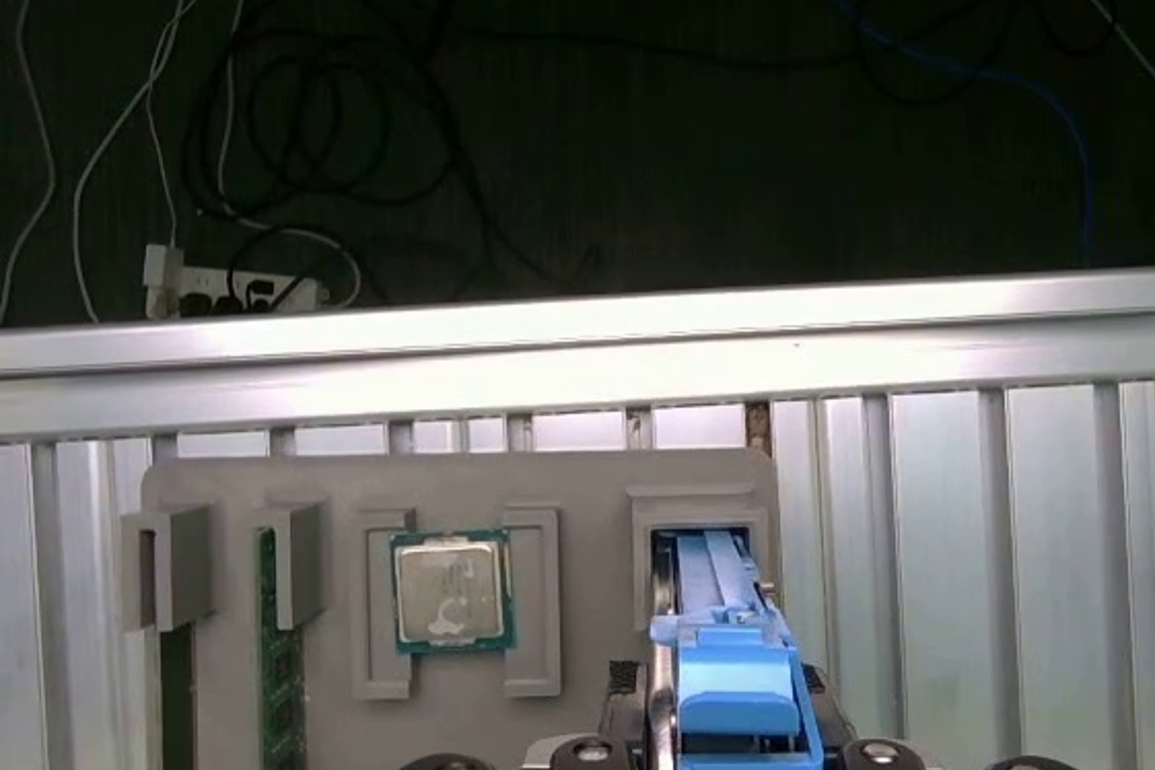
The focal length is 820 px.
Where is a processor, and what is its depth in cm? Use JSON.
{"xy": [451, 596], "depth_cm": 25.2}
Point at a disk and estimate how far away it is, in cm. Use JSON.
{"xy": [725, 694], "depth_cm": 11.8}
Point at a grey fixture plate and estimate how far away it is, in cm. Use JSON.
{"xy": [587, 501], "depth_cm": 26.5}
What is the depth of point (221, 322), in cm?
27.1
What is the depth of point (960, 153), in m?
1.115
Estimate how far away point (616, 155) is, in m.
1.098
